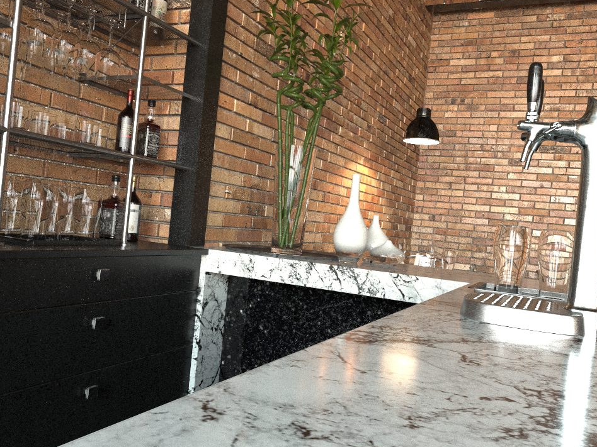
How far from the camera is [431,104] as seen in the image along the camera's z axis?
20.6 ft

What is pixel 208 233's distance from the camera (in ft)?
8.75

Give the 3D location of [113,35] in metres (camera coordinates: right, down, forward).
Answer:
(-0.85, -0.86, 2.54)

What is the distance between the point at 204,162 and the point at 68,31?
32.7 inches

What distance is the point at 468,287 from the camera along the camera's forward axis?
1.62m

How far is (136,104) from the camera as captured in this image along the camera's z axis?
2210mm

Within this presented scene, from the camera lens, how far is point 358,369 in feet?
2.07

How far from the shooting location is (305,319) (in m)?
2.48

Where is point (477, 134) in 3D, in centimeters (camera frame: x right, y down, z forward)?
(193, -97, 604)

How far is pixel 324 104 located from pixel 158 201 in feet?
2.94

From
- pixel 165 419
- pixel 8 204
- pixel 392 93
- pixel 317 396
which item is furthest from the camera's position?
pixel 392 93

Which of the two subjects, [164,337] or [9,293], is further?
[164,337]

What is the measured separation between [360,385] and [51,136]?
1.63 metres

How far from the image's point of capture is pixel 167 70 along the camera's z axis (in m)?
2.65

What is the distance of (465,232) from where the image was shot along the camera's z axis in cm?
607

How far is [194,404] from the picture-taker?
0.46m

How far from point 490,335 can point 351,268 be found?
125cm

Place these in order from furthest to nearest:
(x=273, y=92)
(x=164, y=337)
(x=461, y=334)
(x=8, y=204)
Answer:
(x=273, y=92), (x=164, y=337), (x=8, y=204), (x=461, y=334)

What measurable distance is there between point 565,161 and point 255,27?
4054 millimetres

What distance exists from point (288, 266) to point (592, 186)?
54.0 inches

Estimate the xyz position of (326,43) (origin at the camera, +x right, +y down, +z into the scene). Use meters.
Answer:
(0.15, -0.95, 2.93)

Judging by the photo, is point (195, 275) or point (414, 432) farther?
point (195, 275)

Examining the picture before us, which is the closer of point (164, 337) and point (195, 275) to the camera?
point (164, 337)
